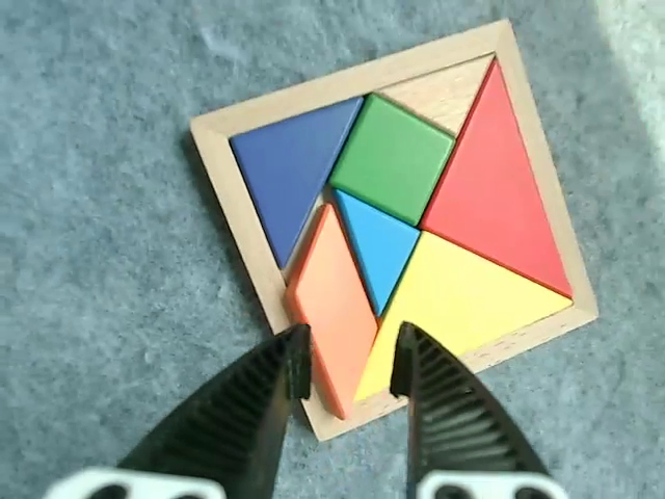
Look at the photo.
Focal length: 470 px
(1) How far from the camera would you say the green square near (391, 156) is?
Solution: 6.5 inches.
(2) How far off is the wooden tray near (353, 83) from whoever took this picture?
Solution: 6.4 inches.
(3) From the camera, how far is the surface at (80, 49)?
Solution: 6.0 inches.
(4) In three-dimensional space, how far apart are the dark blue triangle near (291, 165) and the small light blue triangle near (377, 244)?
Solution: 1.6 inches.
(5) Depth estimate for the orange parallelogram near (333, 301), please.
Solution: 6.5 inches.
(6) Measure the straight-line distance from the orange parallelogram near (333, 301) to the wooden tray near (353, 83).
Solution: 3.0 inches.
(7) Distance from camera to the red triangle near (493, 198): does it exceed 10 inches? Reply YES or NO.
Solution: NO.
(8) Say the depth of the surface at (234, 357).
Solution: 6.6 inches.
